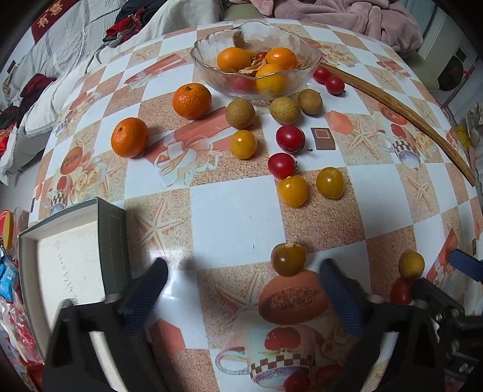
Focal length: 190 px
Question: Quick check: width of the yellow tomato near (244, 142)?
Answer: roughly 20 millimeters

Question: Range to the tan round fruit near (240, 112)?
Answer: The tan round fruit near (240, 112) sits about 137 millimeters away.

